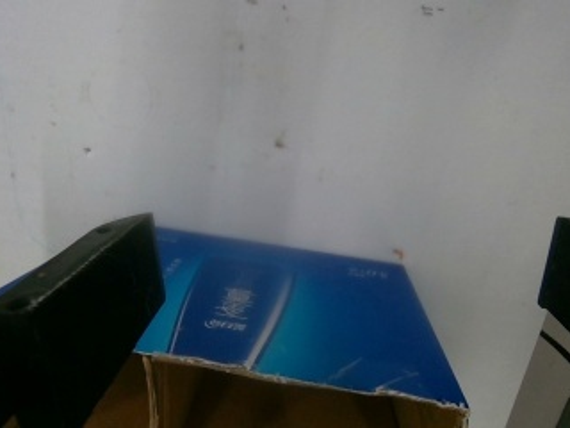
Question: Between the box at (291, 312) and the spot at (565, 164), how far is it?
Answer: 248 mm

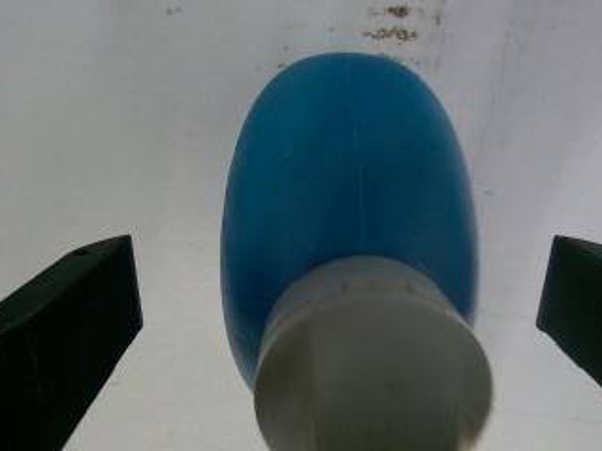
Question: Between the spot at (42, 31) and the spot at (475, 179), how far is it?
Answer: 250 mm

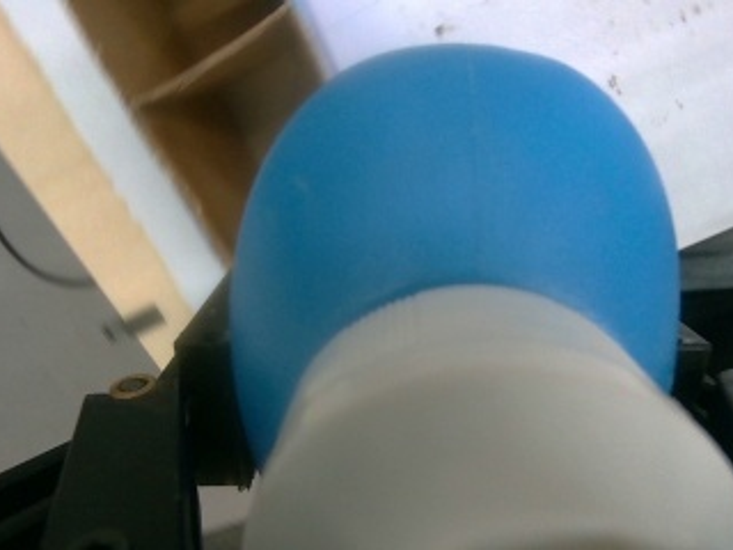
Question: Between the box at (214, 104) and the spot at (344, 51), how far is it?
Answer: 109 mm

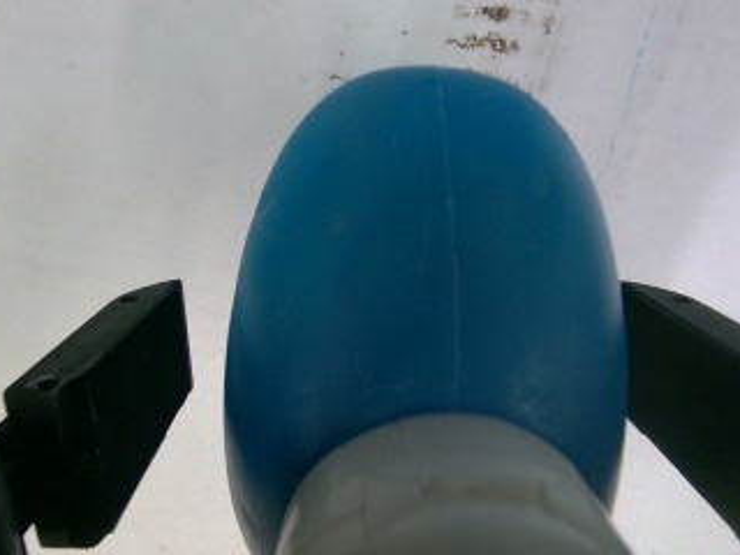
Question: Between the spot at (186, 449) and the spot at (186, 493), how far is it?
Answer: 27 mm

